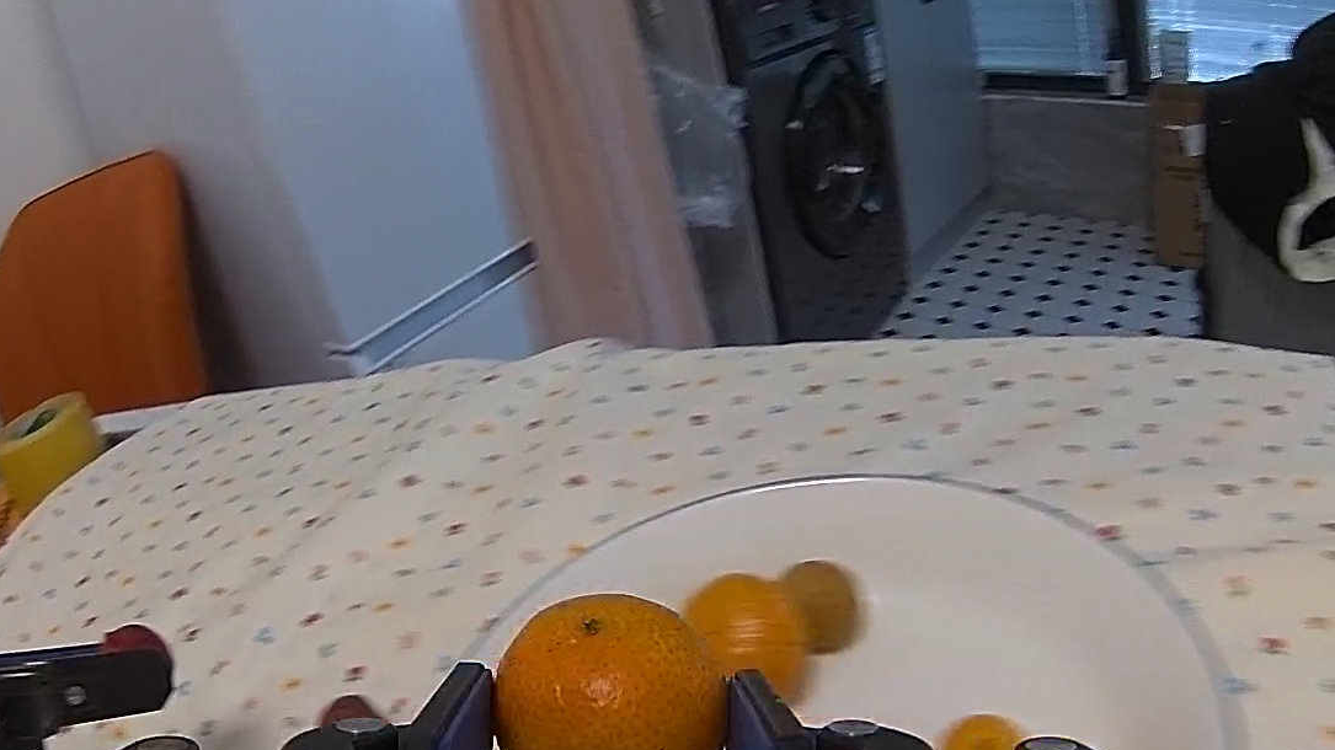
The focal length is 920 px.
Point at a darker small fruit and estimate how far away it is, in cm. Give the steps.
Pixel: (820, 603)
Edge pixels: (809, 561), (846, 646)
Size in the image = √((846 − 809)² + (646 − 561)²) = 93 px
Real size ≈ 2.8 cm
Depth = focal length × real size / size in the image = 920 × 2.8 / 93 = 27.7 cm
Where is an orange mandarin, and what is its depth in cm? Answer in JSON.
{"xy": [610, 722], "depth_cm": 12.2}
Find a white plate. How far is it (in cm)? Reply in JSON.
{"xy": [1057, 590], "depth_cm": 24.2}
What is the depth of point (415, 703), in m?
0.307
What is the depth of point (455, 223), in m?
1.152
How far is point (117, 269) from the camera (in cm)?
105.9
